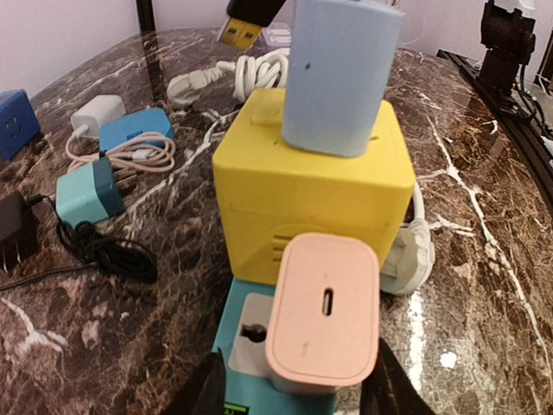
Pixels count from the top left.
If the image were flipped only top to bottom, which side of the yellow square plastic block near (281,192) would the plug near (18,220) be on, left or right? left
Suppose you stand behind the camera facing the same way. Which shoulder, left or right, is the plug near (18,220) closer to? left
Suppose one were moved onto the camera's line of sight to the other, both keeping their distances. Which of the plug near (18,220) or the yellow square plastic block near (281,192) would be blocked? the plug
